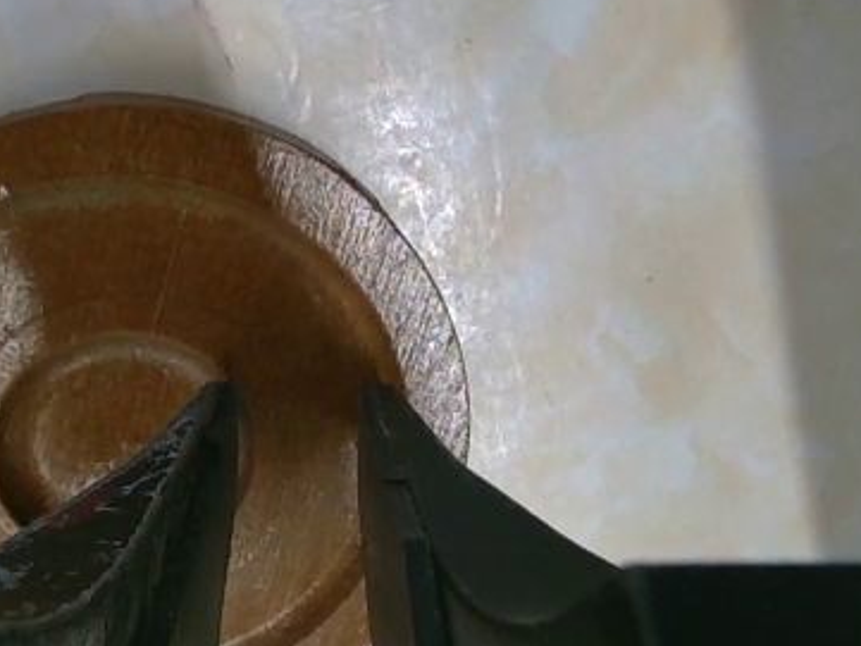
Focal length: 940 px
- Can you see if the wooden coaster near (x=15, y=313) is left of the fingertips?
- Yes
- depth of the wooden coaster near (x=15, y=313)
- 14.1 centimeters
